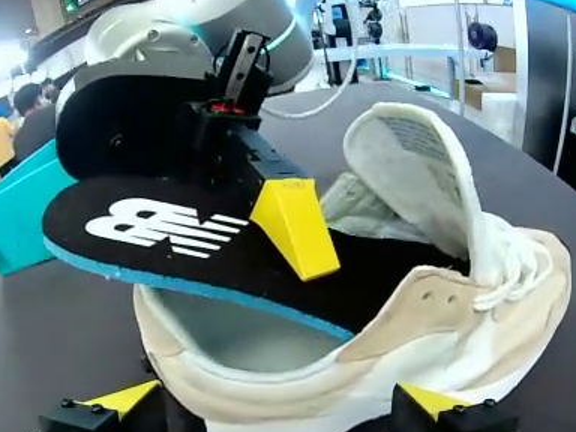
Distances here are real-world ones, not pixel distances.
- So how far is the point at (x=231, y=422) from the point at (x=413, y=323)?
- 3.7 inches.
- In this picture, how far from the camera is the point at (x=438, y=428)?
- 2.6 inches.
- For this image, determine the depth of the point at (x=231, y=422).
- 4.9 inches.
- Determine the distance from the point at (x=438, y=428) to the point at (x=492, y=69).
- 116.1 inches.
- Estimate the depth separation of the point at (x=492, y=69) relative to the point at (x=47, y=129).
- 28.5 inches.
- How far is the point at (x=396, y=63) from where the picture was taken?
- 179.8 inches.
- Next, the distance between the point at (x=47, y=129) and the point at (x=396, y=63).
- 191.8 inches.
